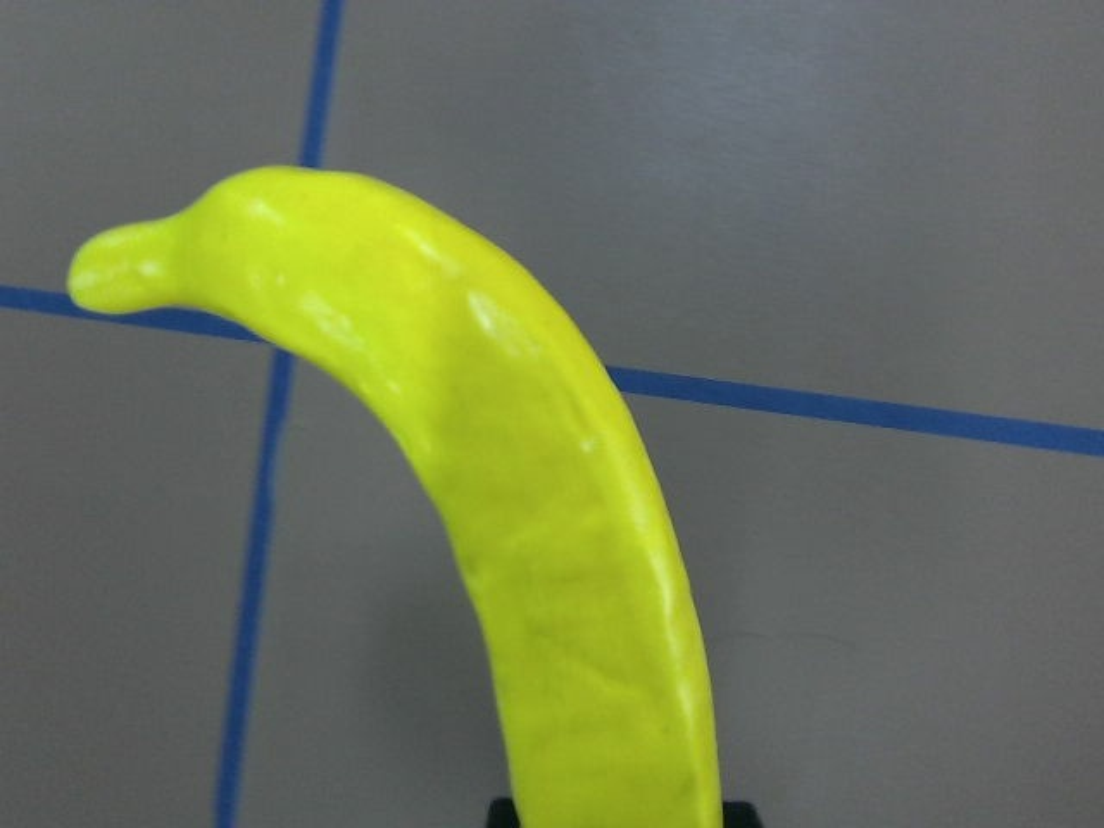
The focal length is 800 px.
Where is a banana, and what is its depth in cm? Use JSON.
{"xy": [342, 268], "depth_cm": 13.0}
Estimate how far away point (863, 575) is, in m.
0.317
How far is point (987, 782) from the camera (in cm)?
30.6
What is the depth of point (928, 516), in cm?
31.5
